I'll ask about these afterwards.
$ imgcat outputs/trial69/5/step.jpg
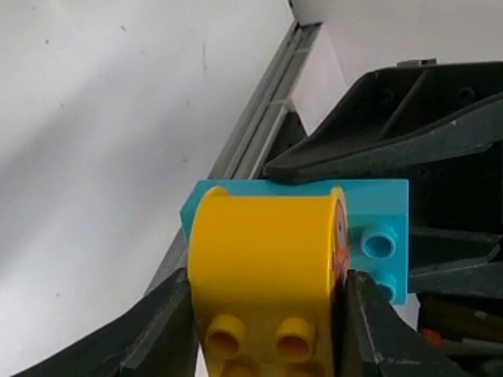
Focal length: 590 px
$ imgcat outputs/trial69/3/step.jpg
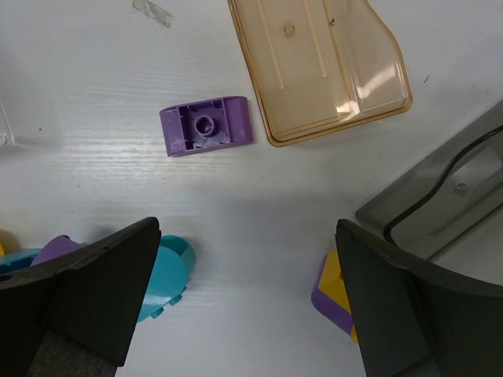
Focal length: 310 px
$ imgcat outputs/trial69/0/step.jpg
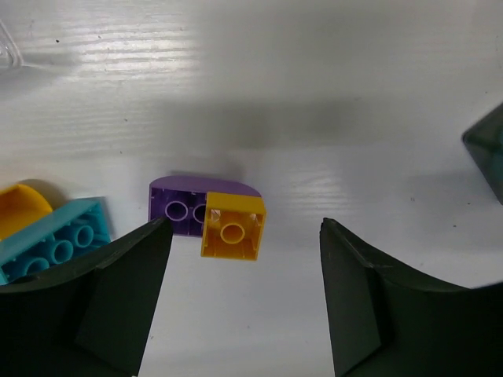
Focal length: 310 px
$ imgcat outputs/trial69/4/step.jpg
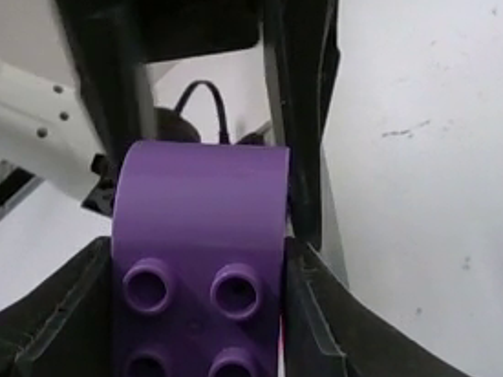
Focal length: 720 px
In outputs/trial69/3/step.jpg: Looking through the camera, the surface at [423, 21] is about 8.7 inches away.
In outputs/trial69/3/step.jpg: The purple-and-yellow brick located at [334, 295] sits 7.8 inches from the camera.
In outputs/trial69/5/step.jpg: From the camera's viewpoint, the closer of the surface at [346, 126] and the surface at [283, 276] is the surface at [283, 276].
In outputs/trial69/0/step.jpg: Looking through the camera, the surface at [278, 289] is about 9.4 inches away.
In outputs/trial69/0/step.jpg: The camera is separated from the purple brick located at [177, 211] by 7.0 inches.
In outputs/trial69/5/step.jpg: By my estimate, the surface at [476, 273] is 7.5 inches from the camera.
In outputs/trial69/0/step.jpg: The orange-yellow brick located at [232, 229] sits 6.8 inches from the camera.
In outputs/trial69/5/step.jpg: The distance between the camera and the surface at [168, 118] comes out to 18.5 inches.
